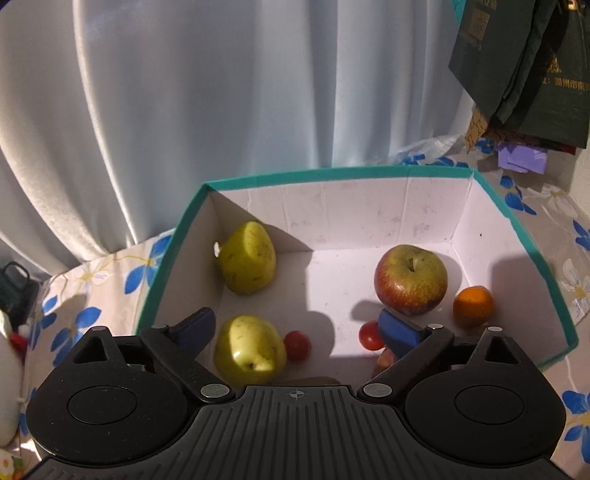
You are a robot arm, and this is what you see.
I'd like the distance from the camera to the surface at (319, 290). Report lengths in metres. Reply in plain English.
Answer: Seen from the camera, the surface at (319, 290) lies at a depth of 0.288 m.
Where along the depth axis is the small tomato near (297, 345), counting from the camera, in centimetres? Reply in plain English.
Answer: Measured from the camera, the small tomato near (297, 345) is 22.3 cm away.
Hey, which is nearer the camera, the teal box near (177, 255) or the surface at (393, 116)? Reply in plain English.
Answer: Between the surface at (393, 116) and the teal box near (177, 255), the nearer to the camera turns out to be the teal box near (177, 255).
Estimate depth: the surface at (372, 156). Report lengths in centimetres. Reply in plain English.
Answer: From where the picture was taken, the surface at (372, 156) is about 47.0 cm away.
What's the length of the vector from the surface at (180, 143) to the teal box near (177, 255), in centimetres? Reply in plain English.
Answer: distance from the surface at (180, 143) to the teal box near (177, 255) is roughly 19.2 cm
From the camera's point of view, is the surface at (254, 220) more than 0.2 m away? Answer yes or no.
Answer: Yes.
